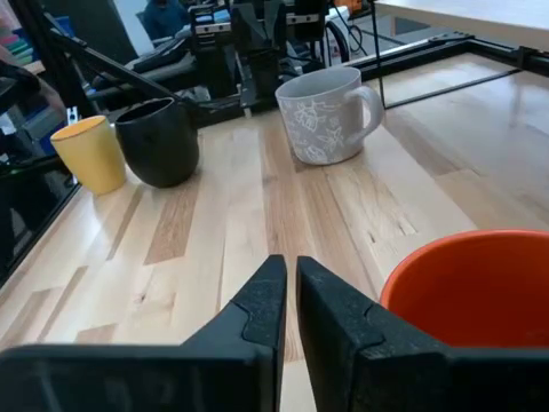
<question>What depth does the camera see pixel (509, 304) at? Roughly is fine.</question>
<answer>Approximately 147 millimeters.</answer>
<question>What depth does the camera see pixel (88, 24) at? Roughly is fine.</question>
<answer>Approximately 2673 millimeters.</answer>
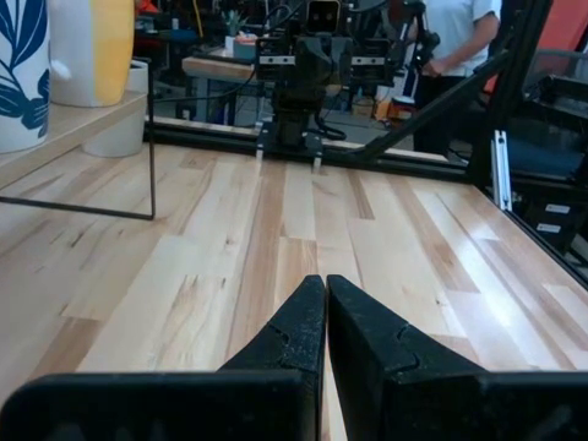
<question>What depth does the camera see pixel (271, 344) at? Roughly is fine.</question>
<answer>Approximately 66 millimeters.</answer>
<question>What depth does the camera see pixel (495, 87) at? Roughly is fine.</question>
<answer>Approximately 732 millimeters.</answer>
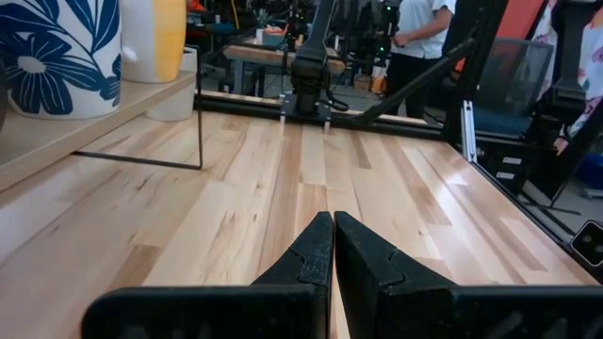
<question>What depth does the camera see pixel (224, 197) at? Roughly is fine.</question>
<answer>Approximately 447 millimeters.</answer>
<question>What depth does the camera see pixel (24, 288) at? Roughly is fine.</question>
<answer>Approximately 267 millimeters.</answer>
